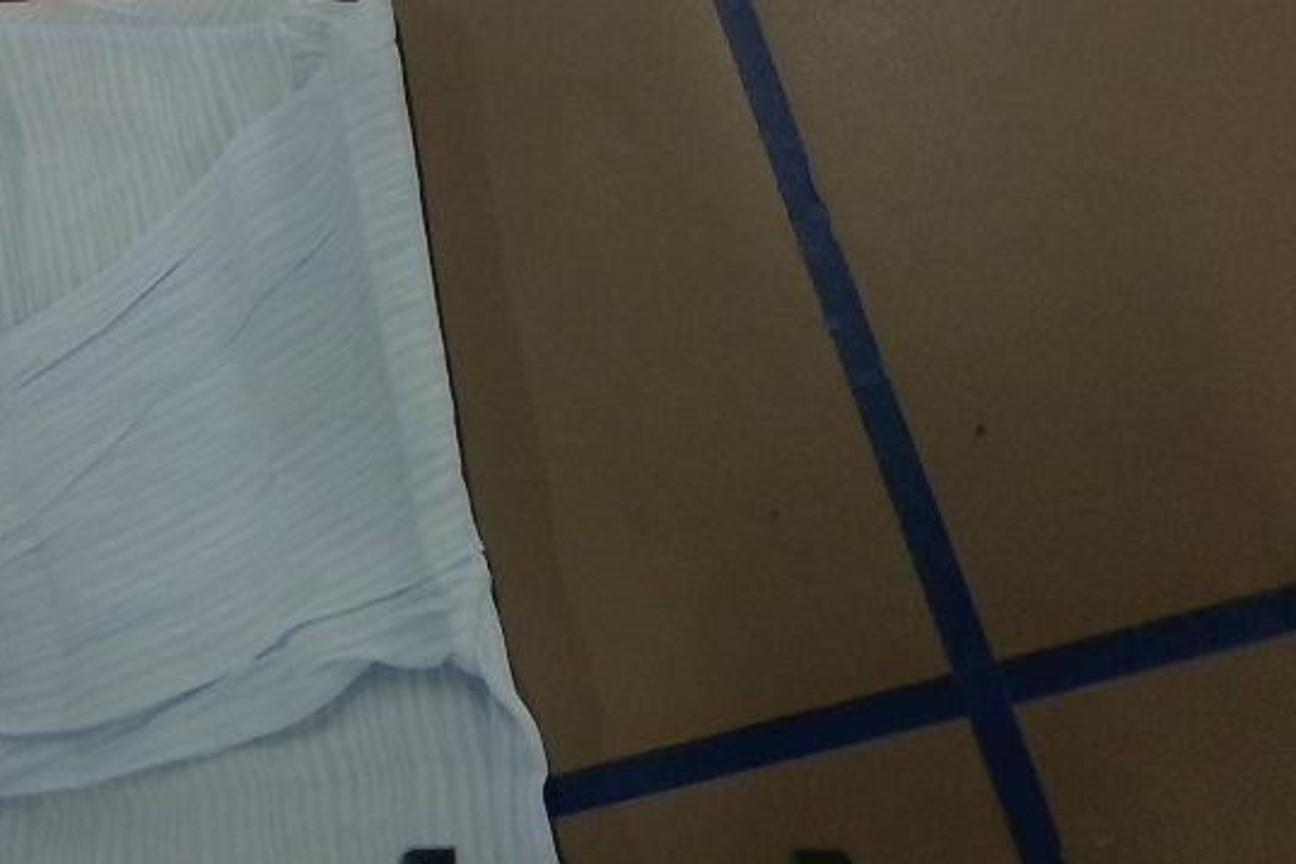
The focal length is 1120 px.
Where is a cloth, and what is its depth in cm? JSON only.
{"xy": [107, 488], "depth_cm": 34.5}
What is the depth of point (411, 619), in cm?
29.1
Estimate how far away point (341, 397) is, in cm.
31.8
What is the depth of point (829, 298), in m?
0.29
